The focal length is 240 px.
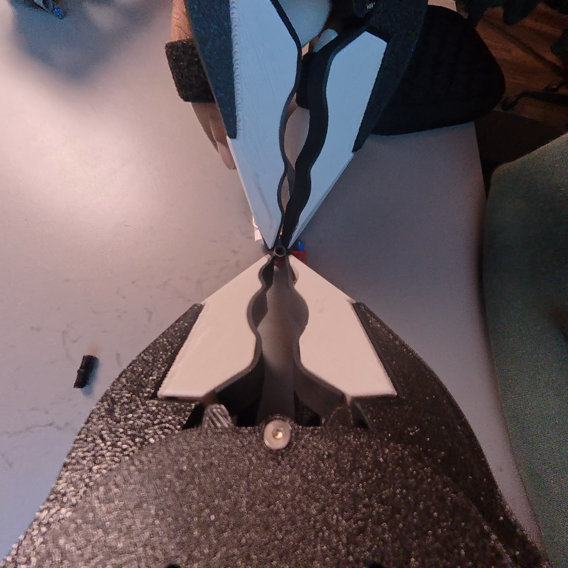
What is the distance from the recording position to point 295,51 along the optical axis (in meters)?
0.089

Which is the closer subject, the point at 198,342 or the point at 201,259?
the point at 198,342

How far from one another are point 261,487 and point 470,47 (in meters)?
0.361

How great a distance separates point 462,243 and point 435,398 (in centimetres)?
17.5

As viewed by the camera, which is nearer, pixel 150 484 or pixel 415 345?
pixel 150 484

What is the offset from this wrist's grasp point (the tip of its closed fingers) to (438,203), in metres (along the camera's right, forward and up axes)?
(0.128, 0.044, 0.052)

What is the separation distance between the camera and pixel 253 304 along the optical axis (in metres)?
0.097

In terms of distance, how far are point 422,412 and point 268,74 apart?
0.405ft

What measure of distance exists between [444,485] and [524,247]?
0.603 feet

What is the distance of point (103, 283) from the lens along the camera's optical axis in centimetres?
13.9

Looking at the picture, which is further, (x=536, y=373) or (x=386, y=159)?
(x=386, y=159)

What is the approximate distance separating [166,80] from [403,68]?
0.568 ft

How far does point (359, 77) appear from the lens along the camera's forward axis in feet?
0.331

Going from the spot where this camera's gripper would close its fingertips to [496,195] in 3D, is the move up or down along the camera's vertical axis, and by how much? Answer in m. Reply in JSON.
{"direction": "up", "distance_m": 0.054}

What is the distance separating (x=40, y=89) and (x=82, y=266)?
13.3 cm

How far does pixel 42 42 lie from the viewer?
0.171 meters

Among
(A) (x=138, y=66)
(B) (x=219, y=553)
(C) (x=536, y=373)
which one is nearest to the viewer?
(B) (x=219, y=553)

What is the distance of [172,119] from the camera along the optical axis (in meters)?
0.174

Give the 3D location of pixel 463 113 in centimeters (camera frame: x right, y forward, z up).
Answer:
(16.1, 21.4, 15.3)

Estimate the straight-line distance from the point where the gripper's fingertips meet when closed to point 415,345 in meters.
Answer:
0.106

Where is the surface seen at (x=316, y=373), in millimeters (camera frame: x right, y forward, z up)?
(9, 70, -26)

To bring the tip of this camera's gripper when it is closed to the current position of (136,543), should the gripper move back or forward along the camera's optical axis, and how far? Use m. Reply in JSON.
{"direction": "back", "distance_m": 0.114}

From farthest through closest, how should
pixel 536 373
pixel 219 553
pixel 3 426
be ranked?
pixel 536 373
pixel 3 426
pixel 219 553

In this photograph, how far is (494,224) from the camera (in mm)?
181

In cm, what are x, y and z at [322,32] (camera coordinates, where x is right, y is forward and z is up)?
(1.7, 10.8, 11.3)

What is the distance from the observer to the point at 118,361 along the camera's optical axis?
0.130 metres

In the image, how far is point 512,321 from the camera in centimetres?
15.6
